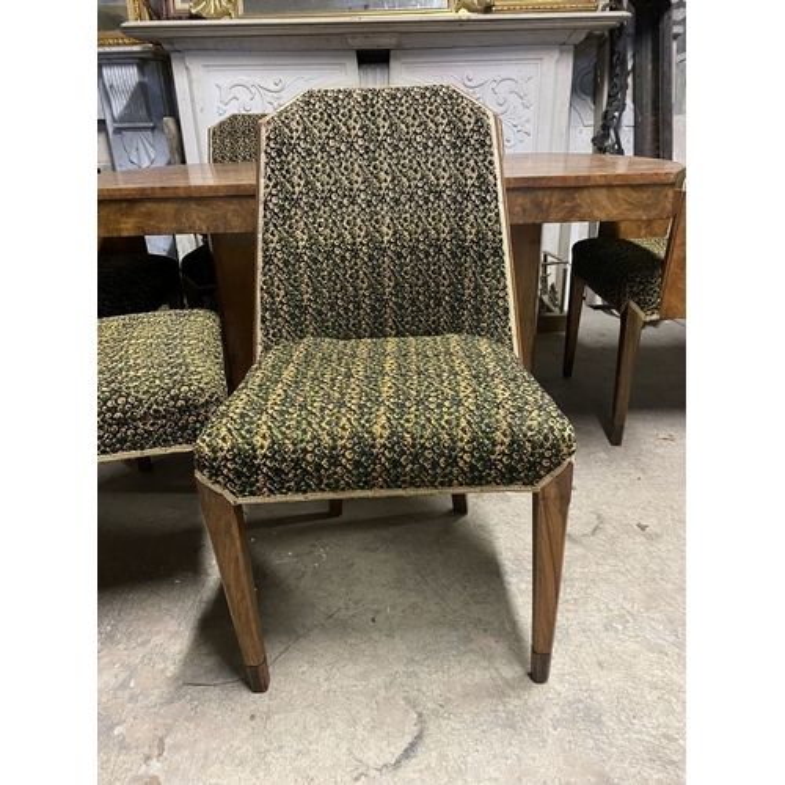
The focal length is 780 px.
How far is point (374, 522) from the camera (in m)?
1.555
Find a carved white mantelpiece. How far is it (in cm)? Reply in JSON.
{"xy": [387, 58], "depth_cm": 257.2}
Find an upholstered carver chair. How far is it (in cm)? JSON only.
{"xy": [383, 335], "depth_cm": 135.3}
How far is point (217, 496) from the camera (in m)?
1.058
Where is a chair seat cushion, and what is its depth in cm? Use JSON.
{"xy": [383, 419], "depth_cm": 104.4}
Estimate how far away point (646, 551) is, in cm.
144.4
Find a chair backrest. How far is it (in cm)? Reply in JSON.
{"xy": [382, 217], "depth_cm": 131.2}
